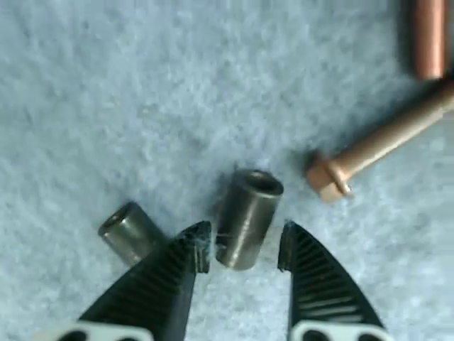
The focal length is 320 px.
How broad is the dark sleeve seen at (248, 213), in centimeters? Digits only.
1.8
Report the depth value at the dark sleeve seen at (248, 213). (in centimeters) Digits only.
10.7
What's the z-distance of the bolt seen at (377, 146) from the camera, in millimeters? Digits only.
102
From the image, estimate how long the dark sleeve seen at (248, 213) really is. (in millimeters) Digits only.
37
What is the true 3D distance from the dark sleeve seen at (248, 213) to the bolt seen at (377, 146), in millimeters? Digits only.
46
